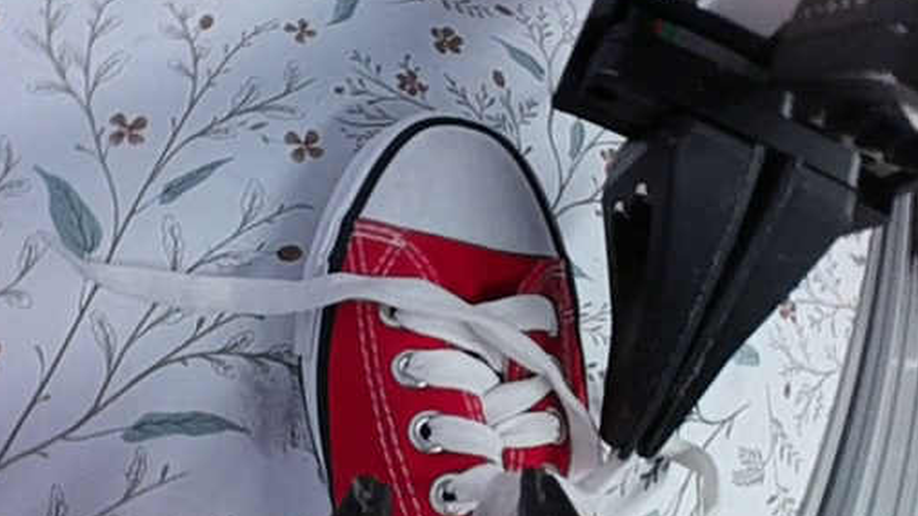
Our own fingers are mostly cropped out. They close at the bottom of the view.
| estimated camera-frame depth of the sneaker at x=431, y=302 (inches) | 6 |
